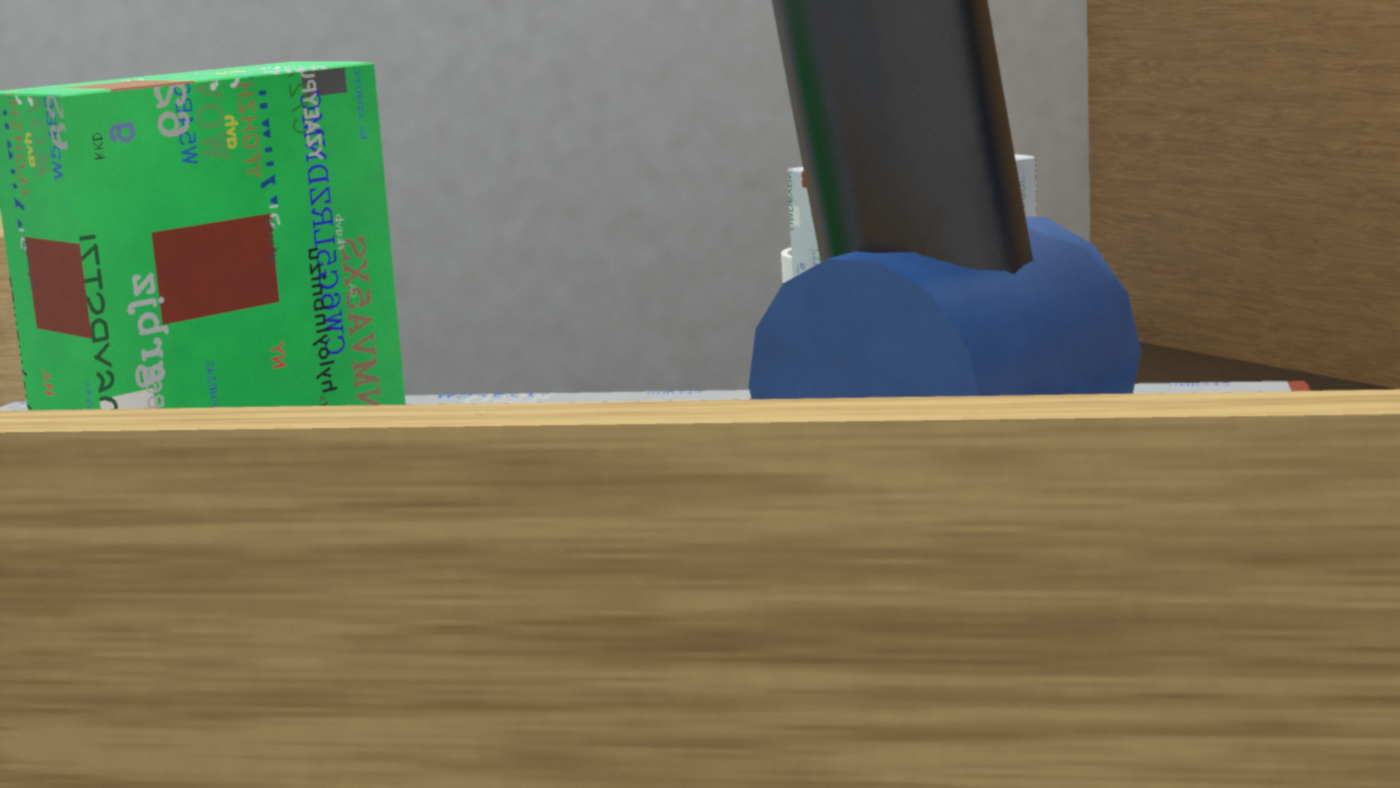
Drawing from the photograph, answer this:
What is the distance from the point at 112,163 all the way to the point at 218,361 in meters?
0.094

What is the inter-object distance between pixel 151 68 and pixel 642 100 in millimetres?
1076

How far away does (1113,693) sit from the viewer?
0.398 metres

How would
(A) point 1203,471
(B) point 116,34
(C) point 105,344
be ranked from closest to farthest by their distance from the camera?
(A) point 1203,471 < (C) point 105,344 < (B) point 116,34

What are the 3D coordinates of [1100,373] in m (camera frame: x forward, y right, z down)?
(0.761, 0.152, -0.008)

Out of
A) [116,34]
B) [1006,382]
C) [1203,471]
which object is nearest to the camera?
[1203,471]

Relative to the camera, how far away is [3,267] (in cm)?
222.6

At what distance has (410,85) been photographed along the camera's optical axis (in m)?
4.020

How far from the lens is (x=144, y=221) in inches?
31.29

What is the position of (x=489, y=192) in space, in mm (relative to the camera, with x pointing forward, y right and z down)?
(4154, -436, -418)

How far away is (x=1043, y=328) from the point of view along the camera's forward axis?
0.735 m

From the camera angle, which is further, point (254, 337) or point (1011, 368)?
point (254, 337)

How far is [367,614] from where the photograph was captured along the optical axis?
42.4 cm

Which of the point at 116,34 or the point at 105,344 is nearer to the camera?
the point at 105,344

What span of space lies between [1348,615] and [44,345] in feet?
1.912

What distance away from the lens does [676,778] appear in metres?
0.419

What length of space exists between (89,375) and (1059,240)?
1.263 feet

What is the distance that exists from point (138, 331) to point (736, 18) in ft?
12.223

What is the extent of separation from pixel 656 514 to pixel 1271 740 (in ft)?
0.425

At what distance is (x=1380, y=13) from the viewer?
4270 millimetres

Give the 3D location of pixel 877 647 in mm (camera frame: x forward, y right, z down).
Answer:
(405, 36, 51)

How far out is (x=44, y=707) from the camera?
1.453 feet

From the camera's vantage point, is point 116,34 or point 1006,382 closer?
point 1006,382
